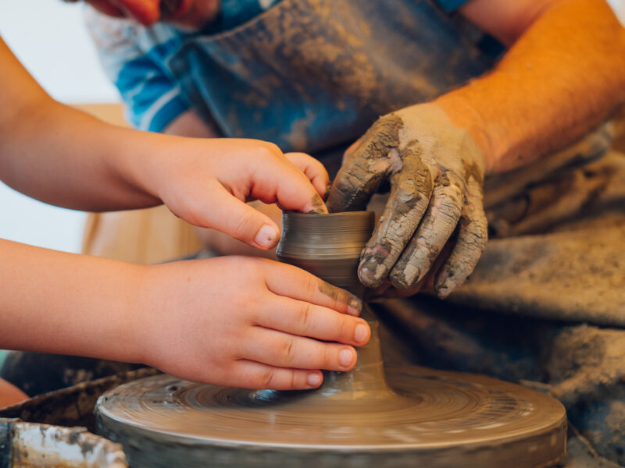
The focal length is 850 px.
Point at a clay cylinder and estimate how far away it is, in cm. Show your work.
Position in the image: (338, 269)
Opposite edges: (319, 214), (366, 398)
Size in pixels = √((366 − 319)² + (398 − 214)²) = 190 px
Physical size ≈ 11.5 cm
Depth = focal length × physical size ÷ size in pixels = 850 × 11.5 ÷ 190 = 51.4 cm
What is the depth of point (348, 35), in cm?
75.6
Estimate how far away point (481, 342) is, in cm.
67.0
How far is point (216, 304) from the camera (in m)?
0.482
